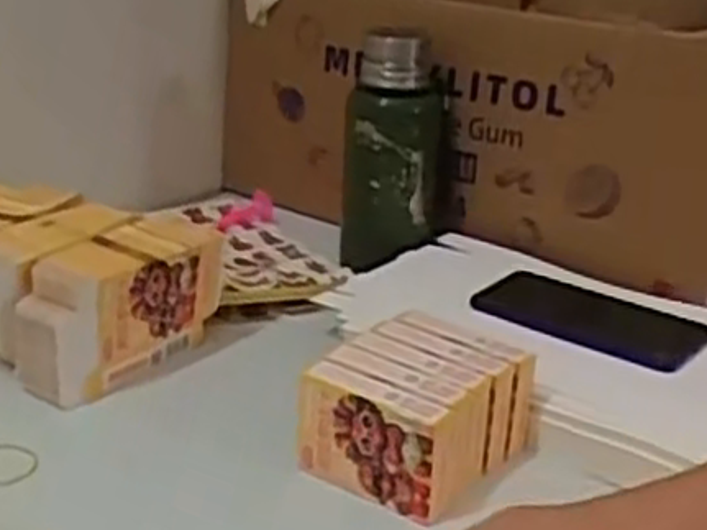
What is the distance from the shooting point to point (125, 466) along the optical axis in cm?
67.7

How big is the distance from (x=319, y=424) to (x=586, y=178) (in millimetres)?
457

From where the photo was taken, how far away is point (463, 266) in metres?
0.954

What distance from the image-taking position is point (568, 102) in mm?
962

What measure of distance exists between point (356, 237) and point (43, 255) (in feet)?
1.080

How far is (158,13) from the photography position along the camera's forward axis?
3.670ft

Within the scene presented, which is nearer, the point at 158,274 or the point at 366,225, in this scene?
the point at 158,274

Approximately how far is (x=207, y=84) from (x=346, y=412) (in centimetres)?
60.8

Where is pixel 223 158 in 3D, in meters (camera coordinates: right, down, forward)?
(-0.140, -0.115, 1.210)

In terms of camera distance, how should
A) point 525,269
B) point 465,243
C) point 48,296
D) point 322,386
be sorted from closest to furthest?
point 322,386
point 48,296
point 525,269
point 465,243

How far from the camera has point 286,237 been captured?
3.531ft

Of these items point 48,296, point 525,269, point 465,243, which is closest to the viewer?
point 48,296

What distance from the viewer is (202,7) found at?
110.7cm

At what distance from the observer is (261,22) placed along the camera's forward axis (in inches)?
42.90

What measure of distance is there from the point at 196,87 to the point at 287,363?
0.424 meters

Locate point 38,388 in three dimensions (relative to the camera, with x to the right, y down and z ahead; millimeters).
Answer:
(-206, 80, 726)

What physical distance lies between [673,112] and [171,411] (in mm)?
515

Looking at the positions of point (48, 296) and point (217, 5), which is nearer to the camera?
point (48, 296)

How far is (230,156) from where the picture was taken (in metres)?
1.200

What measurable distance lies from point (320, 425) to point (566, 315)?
0.258 m

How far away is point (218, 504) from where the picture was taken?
2.286 ft

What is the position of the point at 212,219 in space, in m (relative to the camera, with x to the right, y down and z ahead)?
(-0.141, -0.046, 1.117)
